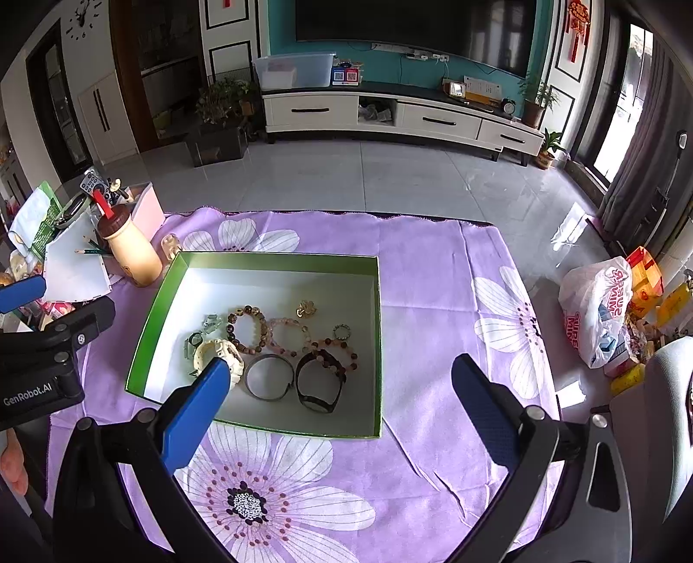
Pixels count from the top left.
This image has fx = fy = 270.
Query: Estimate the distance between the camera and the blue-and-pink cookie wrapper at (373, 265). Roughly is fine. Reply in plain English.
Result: I can't answer that: there isn't a blue-and-pink cookie wrapper in the photo.
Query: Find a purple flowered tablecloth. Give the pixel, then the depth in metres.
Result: (433, 282), 0.4 meters
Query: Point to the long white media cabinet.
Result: (399, 116)
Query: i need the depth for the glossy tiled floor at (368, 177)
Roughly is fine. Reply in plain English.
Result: Depth: 1.4 meters.
